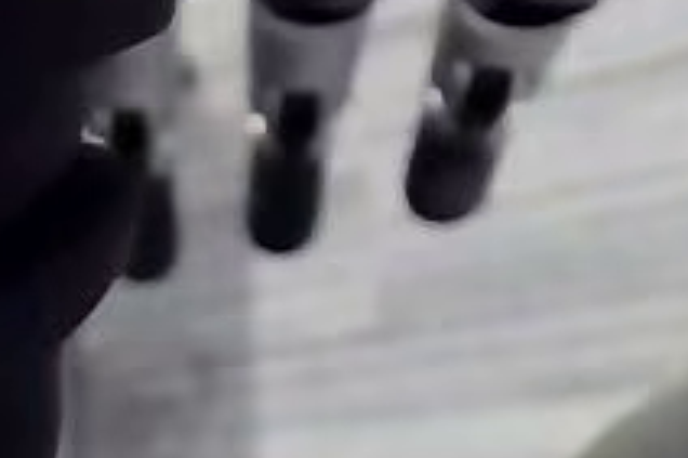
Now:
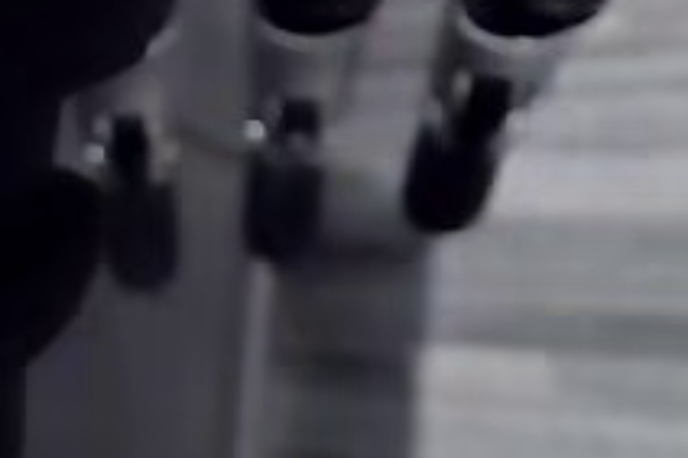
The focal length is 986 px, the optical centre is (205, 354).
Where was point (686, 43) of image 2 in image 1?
[435, 309]
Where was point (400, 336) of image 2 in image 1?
out of view
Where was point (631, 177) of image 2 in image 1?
[413, 425]
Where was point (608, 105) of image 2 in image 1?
[383, 366]
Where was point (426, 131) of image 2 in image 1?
on the gripper
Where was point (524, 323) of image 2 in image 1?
out of view
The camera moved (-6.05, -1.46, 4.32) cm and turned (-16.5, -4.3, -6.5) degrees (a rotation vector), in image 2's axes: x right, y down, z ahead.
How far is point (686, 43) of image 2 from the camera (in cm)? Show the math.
In image 1: (435, 309)
Lens distortion: small
Without the rotation = (435, 309) rotated by (16.5, 4.3, 6.5) degrees = (550, 42)
Disparity in x = 550 - 686 = -136 px
Pixels from centre = 550 - 205 = 345 px
Depth = (focal length * move right - pixels from centre * move ahead) / disparity = (986 * (-6.05) - 345 * 4.32) / (-136) = (-5965.3 - 1490.4) / (-136) = -7455.7 / (-136) = 54.8 cm
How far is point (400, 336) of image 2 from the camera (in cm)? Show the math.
In image 1: out of view, so can't triangulate
Depth by eye ~ 64.8 cm
